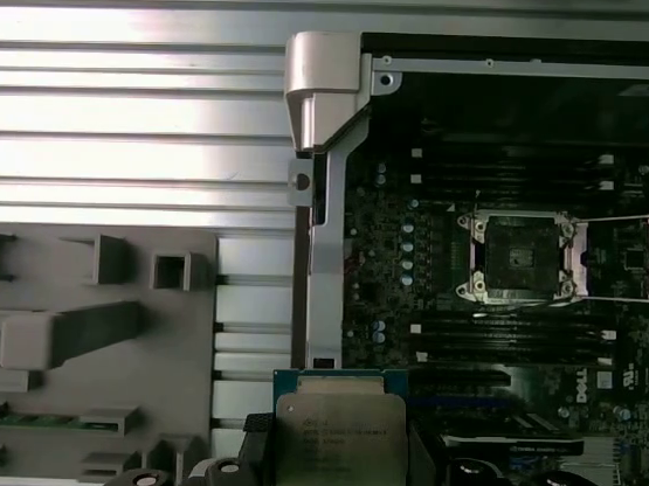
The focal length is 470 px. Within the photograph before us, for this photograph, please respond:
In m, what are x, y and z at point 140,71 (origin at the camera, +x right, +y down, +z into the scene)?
(-0.159, -0.149, 0.398)

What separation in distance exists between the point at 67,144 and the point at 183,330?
0.19m

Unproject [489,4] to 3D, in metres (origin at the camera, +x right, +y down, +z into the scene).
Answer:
(0.143, -0.208, 0.408)

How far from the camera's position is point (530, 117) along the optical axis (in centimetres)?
31.1

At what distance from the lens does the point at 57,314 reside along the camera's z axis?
0.828ft

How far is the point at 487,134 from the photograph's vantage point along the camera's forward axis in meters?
0.36

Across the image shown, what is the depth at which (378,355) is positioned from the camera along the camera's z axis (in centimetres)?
36.5

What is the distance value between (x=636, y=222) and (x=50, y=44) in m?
0.52

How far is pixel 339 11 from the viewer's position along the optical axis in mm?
404

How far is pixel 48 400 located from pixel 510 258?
393 millimetres

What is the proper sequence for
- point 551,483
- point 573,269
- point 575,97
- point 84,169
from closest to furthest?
point 551,483
point 575,97
point 573,269
point 84,169

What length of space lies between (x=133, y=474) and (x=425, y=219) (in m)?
0.30

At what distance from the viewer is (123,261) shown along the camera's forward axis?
0.38 metres

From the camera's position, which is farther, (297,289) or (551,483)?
(297,289)

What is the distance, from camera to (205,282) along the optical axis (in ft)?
1.25

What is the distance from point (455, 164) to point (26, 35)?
0.39 metres

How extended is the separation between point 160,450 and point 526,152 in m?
0.37

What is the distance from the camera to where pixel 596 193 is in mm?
366

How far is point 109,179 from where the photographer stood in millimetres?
392

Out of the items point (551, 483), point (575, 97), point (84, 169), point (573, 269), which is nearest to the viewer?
point (551, 483)

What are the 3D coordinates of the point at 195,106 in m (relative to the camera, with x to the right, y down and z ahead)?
(-0.111, -0.117, 0.397)

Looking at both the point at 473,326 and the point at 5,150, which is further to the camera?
the point at 5,150

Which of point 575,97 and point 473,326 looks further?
point 473,326
